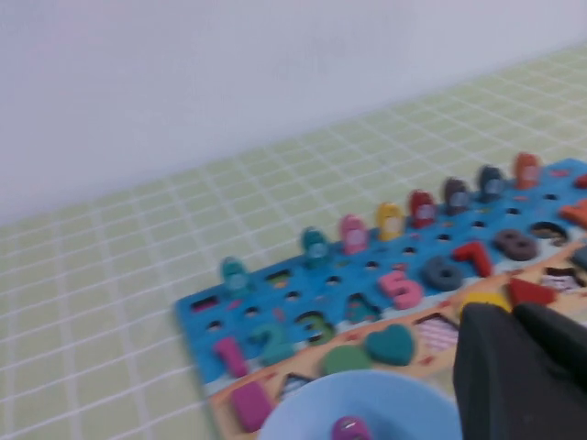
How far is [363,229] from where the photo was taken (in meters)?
0.510

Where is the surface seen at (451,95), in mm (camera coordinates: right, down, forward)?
(232, -194, 832)

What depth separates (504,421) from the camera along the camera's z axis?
0.070 meters

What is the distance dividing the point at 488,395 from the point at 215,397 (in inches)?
12.83

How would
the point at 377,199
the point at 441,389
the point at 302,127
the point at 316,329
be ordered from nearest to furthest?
the point at 441,389 → the point at 316,329 → the point at 377,199 → the point at 302,127

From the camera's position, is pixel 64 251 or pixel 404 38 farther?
pixel 404 38

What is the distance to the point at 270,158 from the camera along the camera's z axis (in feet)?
2.451

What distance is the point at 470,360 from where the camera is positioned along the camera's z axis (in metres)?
0.107

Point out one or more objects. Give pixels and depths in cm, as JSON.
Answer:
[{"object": "light blue bowl", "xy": [366, 403], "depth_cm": 34.1}]

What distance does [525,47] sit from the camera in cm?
89.7

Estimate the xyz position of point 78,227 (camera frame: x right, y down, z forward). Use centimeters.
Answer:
(-25.5, 0.2, 66.2)

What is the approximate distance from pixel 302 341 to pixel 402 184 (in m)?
0.266

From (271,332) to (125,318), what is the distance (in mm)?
148

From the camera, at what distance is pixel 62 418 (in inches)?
16.13

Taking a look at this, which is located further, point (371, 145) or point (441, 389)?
point (371, 145)

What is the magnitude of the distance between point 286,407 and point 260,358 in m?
0.093

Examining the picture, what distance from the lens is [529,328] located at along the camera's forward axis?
10.1 cm

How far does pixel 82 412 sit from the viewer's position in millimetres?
413
